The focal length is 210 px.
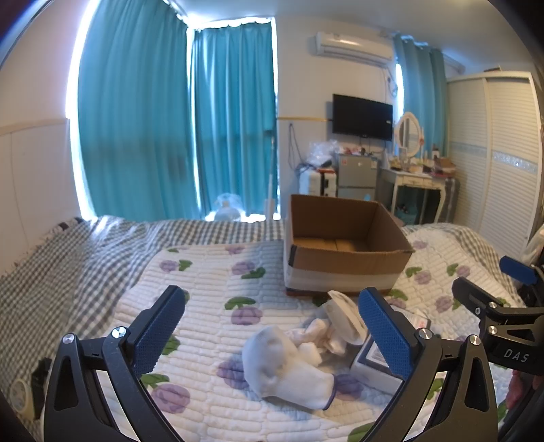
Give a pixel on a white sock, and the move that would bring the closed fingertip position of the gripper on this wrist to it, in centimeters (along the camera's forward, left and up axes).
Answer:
[285,370], offset (5.4, -1.7, -11.4)

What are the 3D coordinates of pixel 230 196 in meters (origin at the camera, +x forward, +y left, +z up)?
(2.139, 0.404, 0.341)

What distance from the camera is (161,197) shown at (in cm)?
148.2

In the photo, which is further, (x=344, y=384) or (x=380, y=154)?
(x=380, y=154)

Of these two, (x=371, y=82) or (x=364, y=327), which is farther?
(x=371, y=82)

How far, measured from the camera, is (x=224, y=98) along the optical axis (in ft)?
6.147

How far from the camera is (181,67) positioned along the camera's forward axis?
1492 millimetres

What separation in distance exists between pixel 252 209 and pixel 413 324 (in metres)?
2.194

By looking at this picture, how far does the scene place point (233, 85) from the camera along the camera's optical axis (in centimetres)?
181.6

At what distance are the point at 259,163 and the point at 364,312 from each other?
2.216 m

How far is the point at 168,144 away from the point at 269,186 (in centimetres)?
112.6

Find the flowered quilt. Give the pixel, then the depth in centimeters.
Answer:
(211, 292), 35.7 centimeters

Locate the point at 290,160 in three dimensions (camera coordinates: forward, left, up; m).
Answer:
(2.093, -0.215, 0.706)

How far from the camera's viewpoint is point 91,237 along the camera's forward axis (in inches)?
20.10

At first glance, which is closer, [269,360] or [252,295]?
[269,360]

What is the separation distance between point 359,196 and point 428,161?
1122mm

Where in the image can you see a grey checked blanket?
[68, 258]

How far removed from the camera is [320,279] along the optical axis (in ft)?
1.052

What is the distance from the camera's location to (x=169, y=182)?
1591mm

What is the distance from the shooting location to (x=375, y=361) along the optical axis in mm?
182
